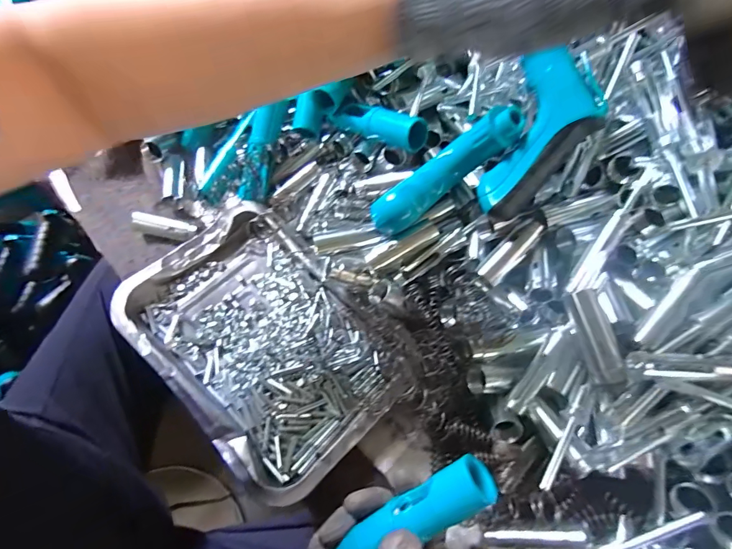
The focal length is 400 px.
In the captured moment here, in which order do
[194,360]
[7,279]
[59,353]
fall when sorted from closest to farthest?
[194,360] < [59,353] < [7,279]

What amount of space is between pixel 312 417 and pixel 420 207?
208 millimetres

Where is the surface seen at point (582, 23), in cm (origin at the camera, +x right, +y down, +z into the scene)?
(8.8, -10.2, 16.2)

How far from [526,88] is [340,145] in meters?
0.196

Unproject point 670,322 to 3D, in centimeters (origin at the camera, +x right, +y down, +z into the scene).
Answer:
(22.5, 3.6, 29.4)

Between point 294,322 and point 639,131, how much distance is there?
349 millimetres

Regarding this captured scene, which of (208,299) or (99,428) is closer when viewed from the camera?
(208,299)

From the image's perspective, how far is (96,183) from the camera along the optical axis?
18.82 inches

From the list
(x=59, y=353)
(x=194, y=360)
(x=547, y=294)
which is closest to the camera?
(x=547, y=294)

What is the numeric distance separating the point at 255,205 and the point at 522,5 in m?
0.320

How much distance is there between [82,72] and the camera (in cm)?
21.4

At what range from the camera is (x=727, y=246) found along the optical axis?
11.72 inches

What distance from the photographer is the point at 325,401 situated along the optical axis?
0.359 meters

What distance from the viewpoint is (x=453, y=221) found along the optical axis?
394mm

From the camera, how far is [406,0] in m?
0.176

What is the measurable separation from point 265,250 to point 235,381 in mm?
136

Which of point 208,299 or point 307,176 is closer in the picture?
point 208,299

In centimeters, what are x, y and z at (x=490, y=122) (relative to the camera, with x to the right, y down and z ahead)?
(9.8, -12.0, 31.4)

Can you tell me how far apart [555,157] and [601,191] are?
78 mm

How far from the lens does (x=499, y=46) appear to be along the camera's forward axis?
0.180 m

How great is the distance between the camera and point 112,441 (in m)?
0.524

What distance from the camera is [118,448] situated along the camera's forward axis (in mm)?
524

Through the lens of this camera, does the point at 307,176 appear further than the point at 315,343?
Yes
